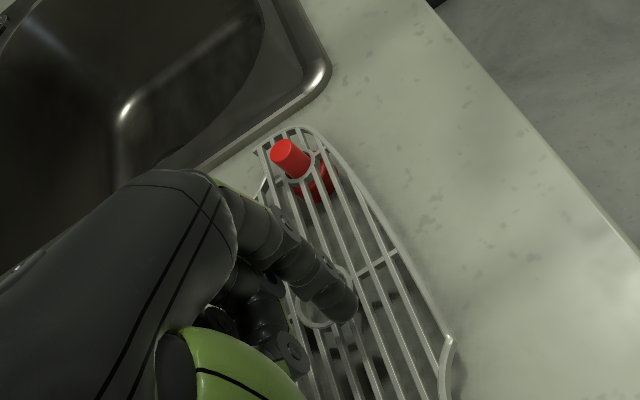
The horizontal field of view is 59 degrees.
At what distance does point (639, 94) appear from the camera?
124.0 centimetres

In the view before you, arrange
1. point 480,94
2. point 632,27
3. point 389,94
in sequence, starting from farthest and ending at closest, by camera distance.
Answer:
point 632,27 > point 389,94 > point 480,94

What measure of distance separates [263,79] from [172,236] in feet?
0.890

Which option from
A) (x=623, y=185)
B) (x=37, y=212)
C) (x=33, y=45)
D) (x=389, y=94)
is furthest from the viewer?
(x=623, y=185)

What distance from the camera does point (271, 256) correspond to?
0.182 meters

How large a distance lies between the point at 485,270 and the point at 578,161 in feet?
3.707

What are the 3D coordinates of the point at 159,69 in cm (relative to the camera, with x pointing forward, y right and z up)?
(83.7, -23.5, 19.1)

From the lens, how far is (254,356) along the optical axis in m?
0.105

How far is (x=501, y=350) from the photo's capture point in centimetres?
20.4

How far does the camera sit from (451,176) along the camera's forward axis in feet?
0.836

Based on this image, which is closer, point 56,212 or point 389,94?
point 389,94

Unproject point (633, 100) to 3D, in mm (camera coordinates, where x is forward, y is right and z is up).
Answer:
(1240, 681, 216)

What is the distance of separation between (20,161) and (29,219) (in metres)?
0.081

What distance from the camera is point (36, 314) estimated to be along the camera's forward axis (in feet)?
0.274

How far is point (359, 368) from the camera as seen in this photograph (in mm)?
229

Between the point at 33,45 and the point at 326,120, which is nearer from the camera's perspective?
the point at 326,120

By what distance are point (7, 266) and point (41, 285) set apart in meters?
0.502

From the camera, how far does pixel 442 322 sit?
0.202 metres

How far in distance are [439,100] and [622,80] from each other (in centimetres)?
119.4

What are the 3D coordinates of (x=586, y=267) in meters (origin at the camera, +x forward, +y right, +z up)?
(0.203, 0.095, -0.024)

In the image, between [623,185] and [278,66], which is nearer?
[278,66]

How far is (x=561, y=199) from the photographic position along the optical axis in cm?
22.2
